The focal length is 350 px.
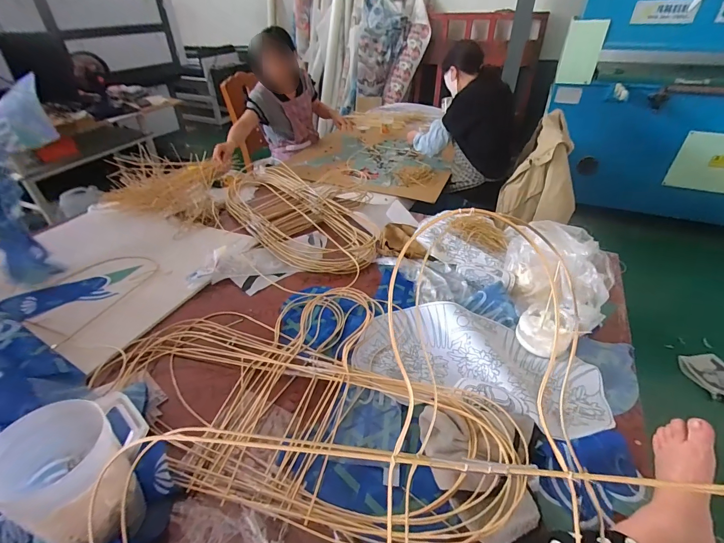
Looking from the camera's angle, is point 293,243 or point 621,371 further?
point 293,243

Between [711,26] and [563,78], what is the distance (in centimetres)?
63.4

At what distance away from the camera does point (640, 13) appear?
1805mm

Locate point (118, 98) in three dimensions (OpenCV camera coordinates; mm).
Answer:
(-1569, -1119, 2280)

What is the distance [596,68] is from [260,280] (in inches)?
88.69

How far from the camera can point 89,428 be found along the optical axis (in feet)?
1.750

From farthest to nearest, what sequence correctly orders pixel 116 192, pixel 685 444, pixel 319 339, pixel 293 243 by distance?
1. pixel 116 192
2. pixel 293 243
3. pixel 319 339
4. pixel 685 444

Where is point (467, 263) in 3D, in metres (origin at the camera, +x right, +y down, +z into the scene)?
(0.296, -0.022, 0.998)

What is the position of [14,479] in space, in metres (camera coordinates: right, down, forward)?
(-0.460, 0.275, 0.463)

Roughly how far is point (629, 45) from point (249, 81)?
2130 mm

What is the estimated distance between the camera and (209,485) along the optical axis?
576 millimetres

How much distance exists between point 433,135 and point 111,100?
2.034 meters

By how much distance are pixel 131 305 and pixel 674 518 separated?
1217mm

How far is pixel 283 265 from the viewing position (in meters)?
1.063

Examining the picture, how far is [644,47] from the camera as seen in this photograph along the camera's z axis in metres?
1.884

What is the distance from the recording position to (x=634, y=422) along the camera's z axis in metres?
0.673

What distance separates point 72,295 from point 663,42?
2.822m

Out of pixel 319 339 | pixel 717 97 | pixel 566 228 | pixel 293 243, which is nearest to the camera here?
pixel 319 339

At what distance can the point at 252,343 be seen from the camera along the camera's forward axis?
0.851 metres

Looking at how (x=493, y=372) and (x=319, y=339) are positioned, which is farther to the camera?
(x=319, y=339)

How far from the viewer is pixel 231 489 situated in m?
0.571

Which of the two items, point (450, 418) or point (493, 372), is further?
point (493, 372)

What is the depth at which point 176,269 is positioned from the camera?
1096 mm
